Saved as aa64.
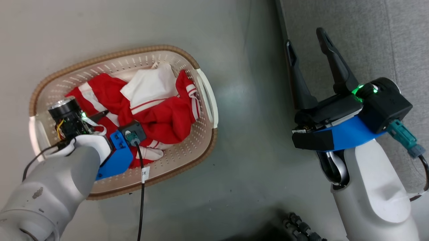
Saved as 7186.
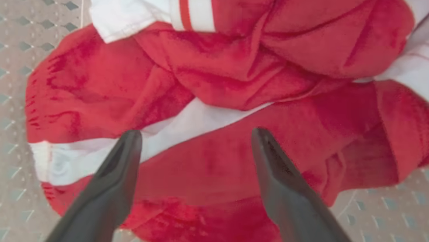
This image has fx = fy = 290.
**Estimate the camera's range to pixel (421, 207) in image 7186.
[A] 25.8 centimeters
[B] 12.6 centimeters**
[B] 12.6 centimeters

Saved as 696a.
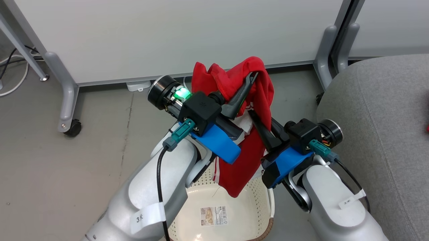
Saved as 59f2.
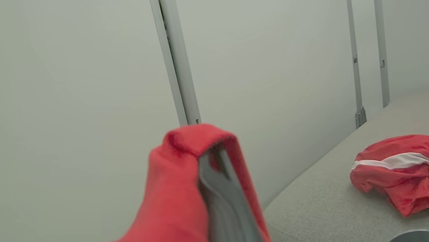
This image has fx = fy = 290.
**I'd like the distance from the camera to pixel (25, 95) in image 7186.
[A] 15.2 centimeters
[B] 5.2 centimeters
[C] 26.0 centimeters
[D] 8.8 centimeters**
[A] 15.2 centimeters

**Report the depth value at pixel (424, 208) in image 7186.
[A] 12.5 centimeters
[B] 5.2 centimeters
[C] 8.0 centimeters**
[A] 12.5 centimeters

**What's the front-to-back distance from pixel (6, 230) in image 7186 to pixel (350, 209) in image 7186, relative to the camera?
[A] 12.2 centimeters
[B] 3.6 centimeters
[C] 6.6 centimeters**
[B] 3.6 centimeters

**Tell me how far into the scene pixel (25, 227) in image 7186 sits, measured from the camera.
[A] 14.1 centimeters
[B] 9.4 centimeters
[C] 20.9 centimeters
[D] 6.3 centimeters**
[A] 14.1 centimeters

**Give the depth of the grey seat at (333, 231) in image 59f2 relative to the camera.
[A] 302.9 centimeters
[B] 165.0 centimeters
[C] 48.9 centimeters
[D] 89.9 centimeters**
[C] 48.9 centimeters

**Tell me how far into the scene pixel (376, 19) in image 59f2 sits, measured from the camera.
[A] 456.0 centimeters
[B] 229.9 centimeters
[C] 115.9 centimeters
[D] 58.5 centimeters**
[C] 115.9 centimeters

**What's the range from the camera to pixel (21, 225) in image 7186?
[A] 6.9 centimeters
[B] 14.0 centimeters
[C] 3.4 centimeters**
[B] 14.0 centimeters

